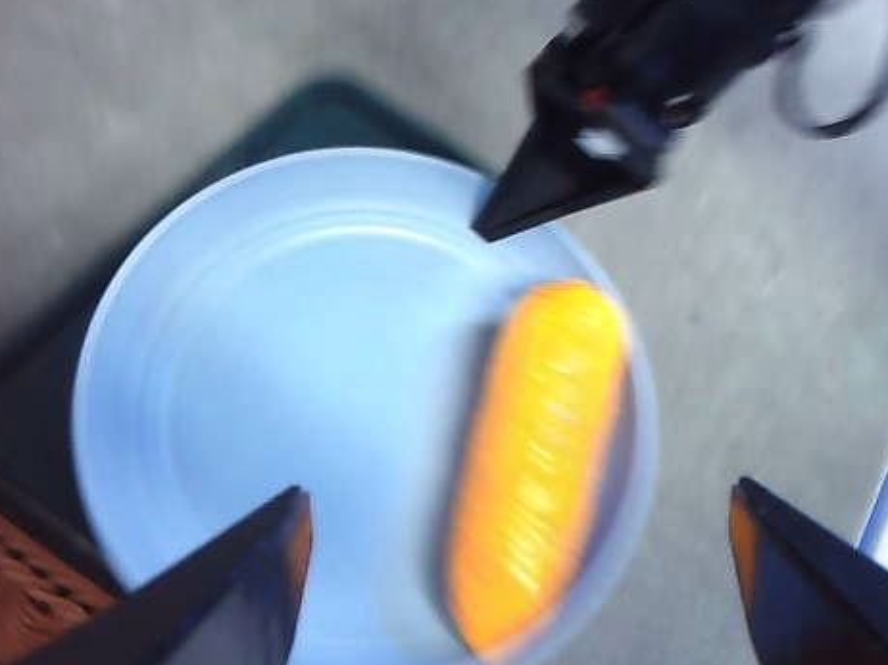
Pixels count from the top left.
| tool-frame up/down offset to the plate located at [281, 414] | Down: 9.6 cm. |
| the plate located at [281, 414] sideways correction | Left: 9.8 cm. |
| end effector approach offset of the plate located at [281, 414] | 20.7 cm. |
